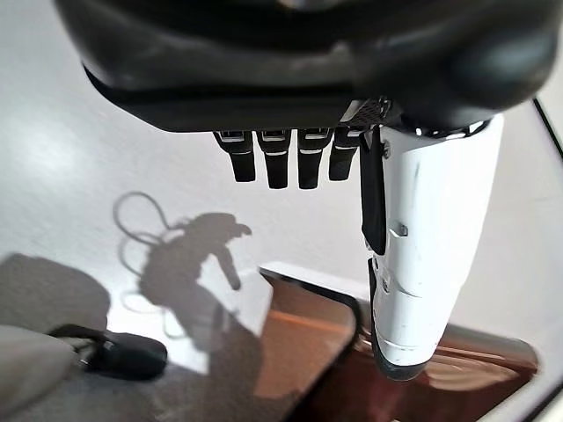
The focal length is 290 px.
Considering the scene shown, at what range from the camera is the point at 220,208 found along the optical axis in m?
0.61

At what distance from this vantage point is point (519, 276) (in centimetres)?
95.0

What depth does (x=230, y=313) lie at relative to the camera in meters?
0.55

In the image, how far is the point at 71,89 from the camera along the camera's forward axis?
1.881 ft

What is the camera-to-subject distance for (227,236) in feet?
1.97

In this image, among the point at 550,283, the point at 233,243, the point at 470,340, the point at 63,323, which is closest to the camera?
the point at 470,340

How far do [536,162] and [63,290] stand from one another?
161.6 cm

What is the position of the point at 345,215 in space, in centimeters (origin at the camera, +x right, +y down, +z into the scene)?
(13.9, 2.4, 72.9)

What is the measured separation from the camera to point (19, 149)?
1.655ft

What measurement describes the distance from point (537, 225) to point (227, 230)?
116.4 centimetres

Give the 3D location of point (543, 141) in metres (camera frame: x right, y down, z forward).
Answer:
(1.123, -0.287, 1.275)

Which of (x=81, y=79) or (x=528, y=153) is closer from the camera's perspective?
(x=81, y=79)

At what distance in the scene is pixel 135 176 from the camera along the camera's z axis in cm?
56.6

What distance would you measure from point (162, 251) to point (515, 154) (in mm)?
1341

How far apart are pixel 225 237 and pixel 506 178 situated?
1083mm

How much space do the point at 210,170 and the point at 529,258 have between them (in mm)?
1107

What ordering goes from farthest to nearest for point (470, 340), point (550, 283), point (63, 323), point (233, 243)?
point (550, 283), point (233, 243), point (63, 323), point (470, 340)

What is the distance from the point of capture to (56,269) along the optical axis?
1.548ft

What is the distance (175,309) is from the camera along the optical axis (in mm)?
521

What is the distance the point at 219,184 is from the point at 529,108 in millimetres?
1489

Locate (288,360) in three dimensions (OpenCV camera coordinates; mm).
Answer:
(-6, 306, 565)

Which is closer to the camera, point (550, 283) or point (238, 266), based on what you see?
point (238, 266)

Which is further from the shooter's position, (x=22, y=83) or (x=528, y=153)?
(x=528, y=153)
